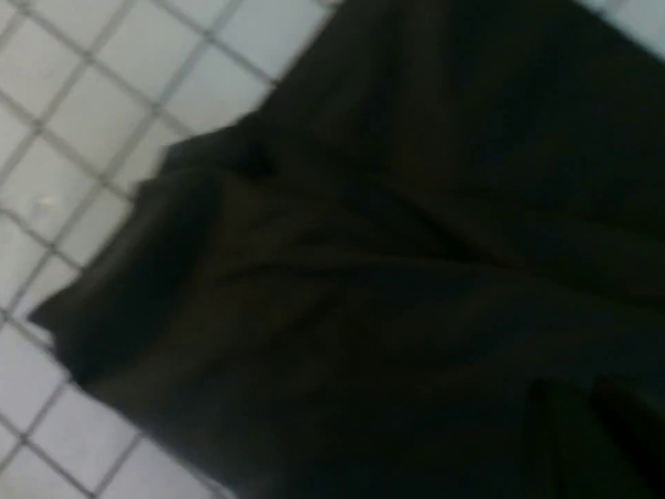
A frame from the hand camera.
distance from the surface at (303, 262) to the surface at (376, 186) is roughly 4.2 cm
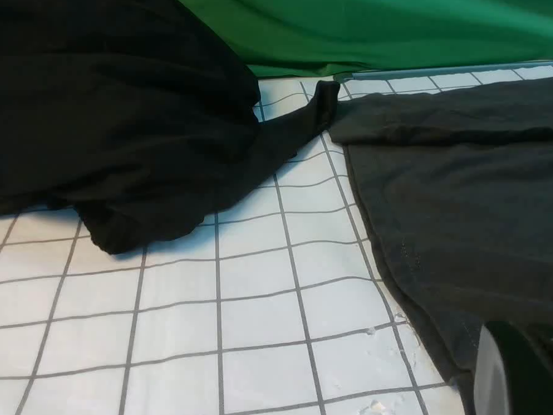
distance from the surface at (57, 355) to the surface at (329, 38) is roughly 41.1 cm
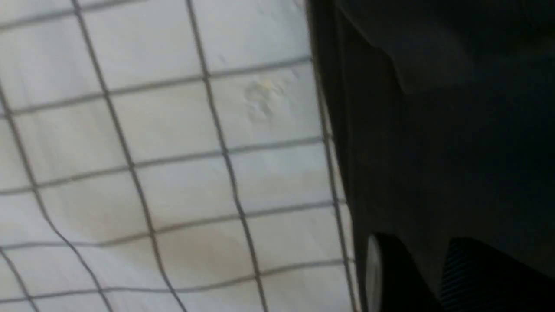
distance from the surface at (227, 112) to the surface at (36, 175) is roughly 10.5 cm
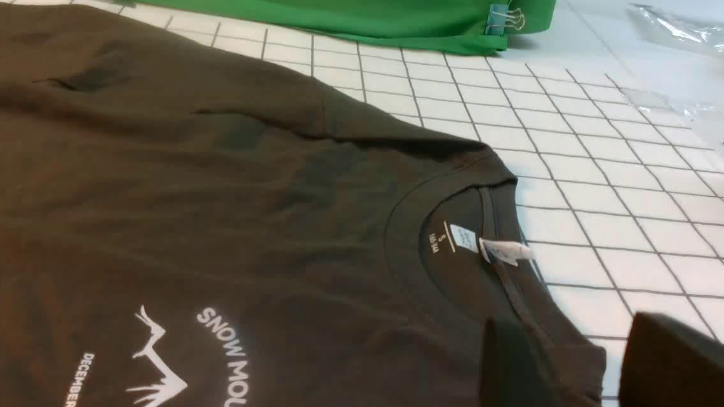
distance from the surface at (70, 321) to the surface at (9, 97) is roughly 21.3 cm
